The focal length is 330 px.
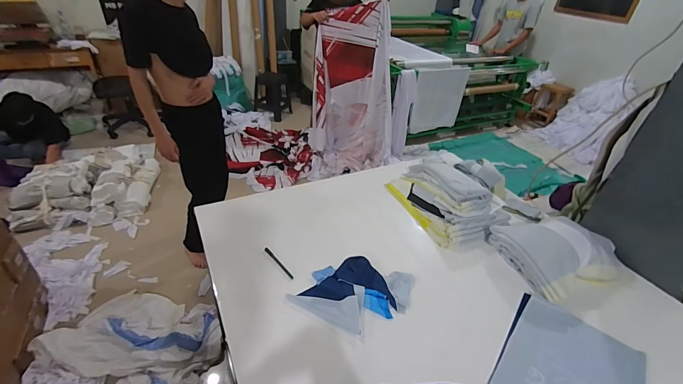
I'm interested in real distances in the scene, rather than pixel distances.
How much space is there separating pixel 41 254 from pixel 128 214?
509 millimetres

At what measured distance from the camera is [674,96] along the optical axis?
0.917 m

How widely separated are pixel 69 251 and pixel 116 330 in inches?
33.08

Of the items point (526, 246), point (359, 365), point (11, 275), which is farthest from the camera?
point (11, 275)

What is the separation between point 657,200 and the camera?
3.253 feet

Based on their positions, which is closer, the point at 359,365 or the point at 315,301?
the point at 359,365

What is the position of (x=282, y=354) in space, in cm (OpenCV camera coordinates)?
(-13.4, 37.3, 75.4)

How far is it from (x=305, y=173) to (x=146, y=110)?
1.490 metres

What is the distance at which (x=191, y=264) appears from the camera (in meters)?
2.039

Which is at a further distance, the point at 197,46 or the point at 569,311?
the point at 197,46

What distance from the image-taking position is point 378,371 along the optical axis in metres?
0.742

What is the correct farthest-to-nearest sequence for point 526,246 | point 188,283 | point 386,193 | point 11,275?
point 188,283 → point 11,275 → point 386,193 → point 526,246

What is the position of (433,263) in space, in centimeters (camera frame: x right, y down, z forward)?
(29.1, 22.6, 103.3)

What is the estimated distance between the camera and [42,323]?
168.9 centimetres

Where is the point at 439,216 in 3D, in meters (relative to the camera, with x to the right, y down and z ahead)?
(0.345, 0.087, 1.153)

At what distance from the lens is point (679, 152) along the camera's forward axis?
3.034 feet

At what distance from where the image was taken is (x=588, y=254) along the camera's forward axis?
101.4cm

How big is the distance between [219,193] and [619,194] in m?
1.941

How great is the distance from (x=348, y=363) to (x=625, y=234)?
1.016 meters

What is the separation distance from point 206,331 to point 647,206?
1818 millimetres

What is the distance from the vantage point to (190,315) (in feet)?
5.768

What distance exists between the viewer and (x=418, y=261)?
1043 mm

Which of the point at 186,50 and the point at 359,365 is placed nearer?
the point at 359,365
